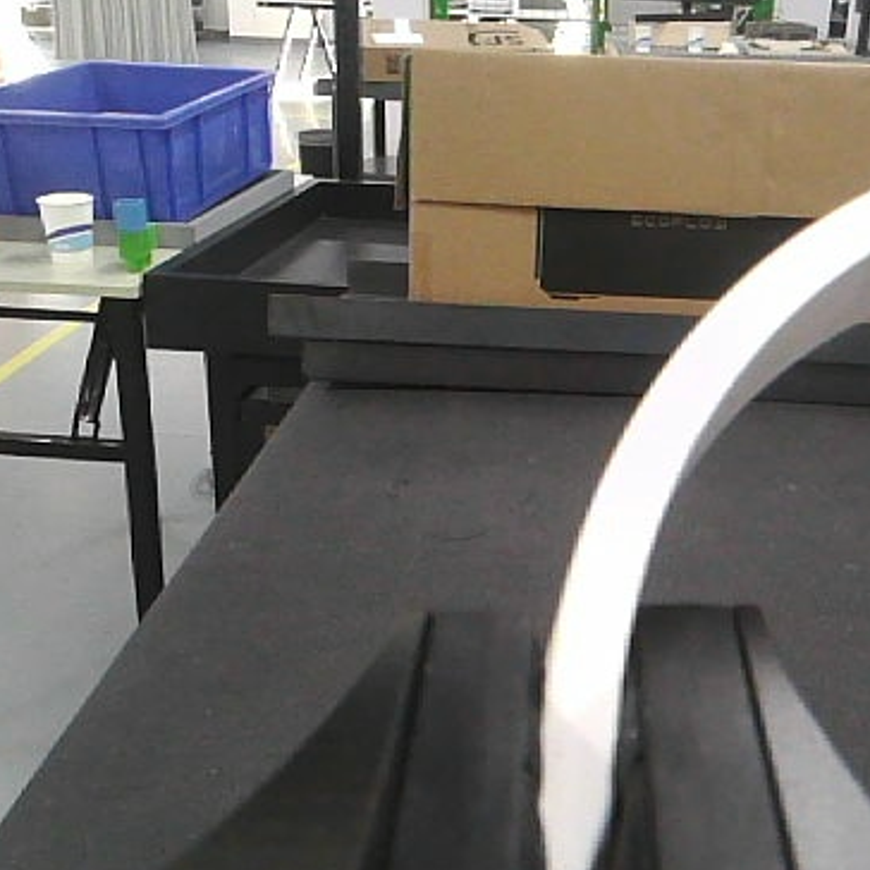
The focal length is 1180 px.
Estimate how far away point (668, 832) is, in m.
0.073
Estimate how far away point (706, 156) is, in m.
1.036
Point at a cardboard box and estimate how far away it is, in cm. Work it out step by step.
Location: (593, 180)
Endpoints: (679, 312), (685, 61)
Size in the image = sqrt((685 - 679)^2 + (312 - 61)^2) = 251 px
Actual size: about 22.1 cm
Distance from the camera = focal length * actual size / size in the image = 1180 * 22.1 / 251 = 103.9 cm
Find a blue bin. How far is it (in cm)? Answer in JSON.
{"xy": [168, 137], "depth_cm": 172.6}
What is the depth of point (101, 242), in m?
1.702
